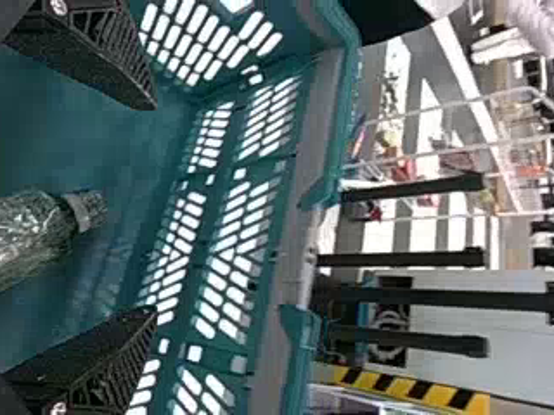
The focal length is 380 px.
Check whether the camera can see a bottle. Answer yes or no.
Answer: Yes
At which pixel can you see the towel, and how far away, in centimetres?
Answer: I can't tell, because I don't see any towel.
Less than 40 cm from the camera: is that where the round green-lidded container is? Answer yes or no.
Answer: No round green-lidded container in view, so I can't say.
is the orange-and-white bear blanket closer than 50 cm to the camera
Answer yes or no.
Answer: No orange-and-white bear blanket in view, so I can't say.
